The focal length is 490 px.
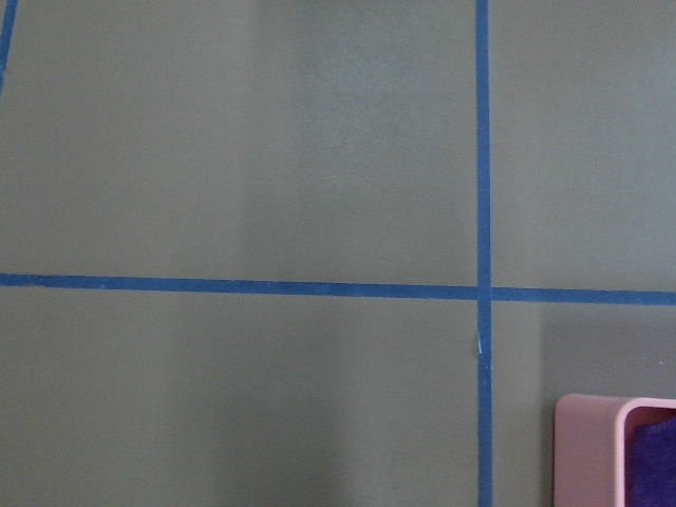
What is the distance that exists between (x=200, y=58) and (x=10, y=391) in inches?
11.77

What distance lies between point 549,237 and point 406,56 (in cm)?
18.4

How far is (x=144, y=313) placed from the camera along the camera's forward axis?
0.373 meters

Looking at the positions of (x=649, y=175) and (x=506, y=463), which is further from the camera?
(x=649, y=175)

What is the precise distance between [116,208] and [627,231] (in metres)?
0.396

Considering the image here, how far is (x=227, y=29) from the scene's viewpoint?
16.04 inches

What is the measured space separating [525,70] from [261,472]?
1.217ft

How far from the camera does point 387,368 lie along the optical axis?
36.1cm

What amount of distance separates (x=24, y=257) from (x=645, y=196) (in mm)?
485

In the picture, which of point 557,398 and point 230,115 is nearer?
point 557,398

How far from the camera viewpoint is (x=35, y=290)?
37.8 cm

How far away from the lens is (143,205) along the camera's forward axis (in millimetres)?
386

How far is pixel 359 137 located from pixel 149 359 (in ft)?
0.771

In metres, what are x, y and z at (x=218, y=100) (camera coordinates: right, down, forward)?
(-0.099, -0.123, 0.398)

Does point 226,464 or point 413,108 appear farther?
point 413,108

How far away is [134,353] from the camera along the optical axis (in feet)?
1.207

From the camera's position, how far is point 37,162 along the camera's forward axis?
39.5 cm

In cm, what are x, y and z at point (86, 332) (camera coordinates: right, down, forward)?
(-19.3, 6.1, 37.2)

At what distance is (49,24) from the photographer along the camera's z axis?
1.358 feet

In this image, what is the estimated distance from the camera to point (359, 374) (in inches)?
14.19

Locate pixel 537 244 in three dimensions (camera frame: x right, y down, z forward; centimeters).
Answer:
(15.0, -0.6, 37.2)
